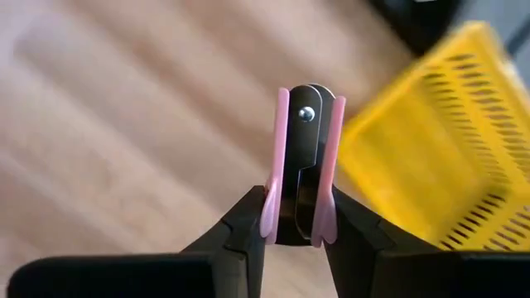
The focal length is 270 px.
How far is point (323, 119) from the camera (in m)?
0.10
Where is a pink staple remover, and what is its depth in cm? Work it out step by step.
Position in the image: (299, 216)
Edges: (297, 245), (307, 84)
Apparent size = √((307 - 297)² + (245 - 84)²) = 161 px
Actual size ≈ 5.8 cm
Depth = focal length × actual size / apparent size = 270 × 5.8 / 161 = 9.7 cm
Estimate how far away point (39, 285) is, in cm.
3.6
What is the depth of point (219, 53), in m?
0.18
